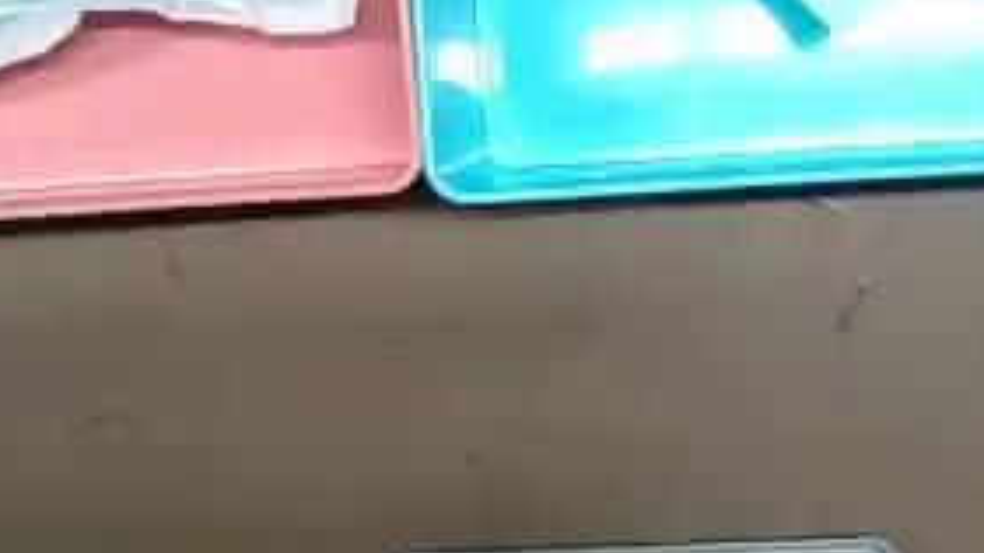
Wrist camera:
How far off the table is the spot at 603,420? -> 0 millimetres
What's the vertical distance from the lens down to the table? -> 592 millimetres
